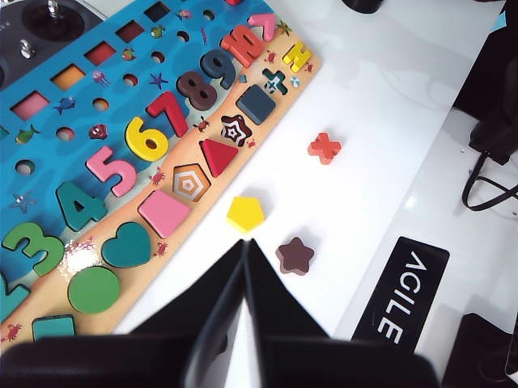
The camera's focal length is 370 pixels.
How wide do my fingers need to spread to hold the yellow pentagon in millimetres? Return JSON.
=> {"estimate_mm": 41}
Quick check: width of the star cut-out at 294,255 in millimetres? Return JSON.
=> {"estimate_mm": 39}
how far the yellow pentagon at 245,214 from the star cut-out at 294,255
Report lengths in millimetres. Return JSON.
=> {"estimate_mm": 69}
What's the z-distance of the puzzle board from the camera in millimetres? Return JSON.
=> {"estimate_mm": 374}
